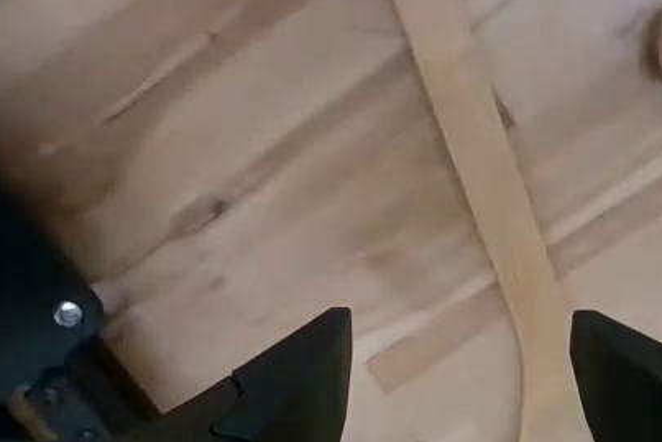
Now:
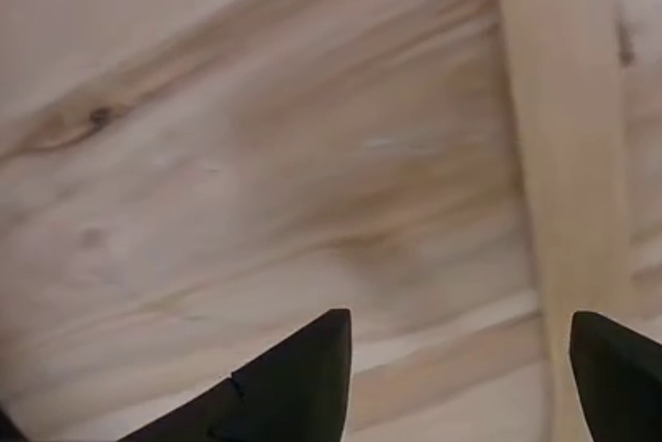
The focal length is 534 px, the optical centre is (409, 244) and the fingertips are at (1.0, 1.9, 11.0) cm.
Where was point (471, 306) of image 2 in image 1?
[454, 286]
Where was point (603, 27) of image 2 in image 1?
[492, 111]
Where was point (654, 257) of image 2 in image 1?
[557, 235]
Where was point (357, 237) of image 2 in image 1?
[377, 255]
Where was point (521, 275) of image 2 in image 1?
[480, 261]
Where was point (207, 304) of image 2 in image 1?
[291, 314]
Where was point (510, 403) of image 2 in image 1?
[492, 349]
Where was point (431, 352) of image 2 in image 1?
[435, 321]
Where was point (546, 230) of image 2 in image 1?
[488, 231]
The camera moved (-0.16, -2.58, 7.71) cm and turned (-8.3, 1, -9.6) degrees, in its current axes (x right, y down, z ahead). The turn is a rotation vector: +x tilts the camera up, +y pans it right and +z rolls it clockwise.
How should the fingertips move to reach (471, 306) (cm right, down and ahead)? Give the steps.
Same point in image 1: (454, 286)
Lens distortion: small
Corrected for the turn = (454, 286) rotated by (8.3, -1, 9.6) degrees = (443, 215)
Parallax in y = 215 - 306 = -91 px
Pixels from centre = 215 - 244 = -29 px
Depth = (focal length * move down - pixels from centre * move ahead) / parallax = (534 * (-2.58) - (-29) * 7.71) / (-91) = (-1377.72 - (-223.59)) / (-91) = -1154.13 / (-91) = 12.7 cm
Right of the camera = (x - centre x) * depth / focal length = (471 - 409) * 12.7 / 534 = 1.5 cm
Down from the camera = (y - centre y) * depth / focal length = (306 - 244) * 12.7 / 534 = 1.5 cm
Offset = (right, down, depth) - fingertips = (1.5, 1.5, 12.7) - (1.0, 1.9, 11.0) = (0.5, -0.4, 1.7) cm
Between the fingers? no
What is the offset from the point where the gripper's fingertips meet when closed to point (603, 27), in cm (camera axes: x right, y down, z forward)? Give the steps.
Same point in image 1: (492, 111)
Lens distortion: small
Corrected for the turn = (492, 111) rotated by (8.3, -1, 9.6) degrees = (515, 42)
Parallax in x = 515 - 603 = -88 px
Pixels from centre = 515 - 409 = 106 px
Depth = (focal length * move right - pixels from centre * move ahead) / parallax = (534 * (-0.16) - 106 * 7.71) / (-88) = (-85.44 - 817.26) / (-88) = -902.7 / (-88) = 10.3 cm
Right of the camera = (x - centre x) * depth / focal length = (603 - 409) * 10.3 / 534 = 3.7 cm
Down from the camera = (y - centre y) * depth / focal length = (27 - 244) * 10.3 / 534 = -4.2 cm
Offset = (right, down, depth) - fingertips = (3.7, -4.2, 10.3) - (1.0, 1.9, 11.0) = (2.7, -6.1, -0.7) cm
Between the fingers? no
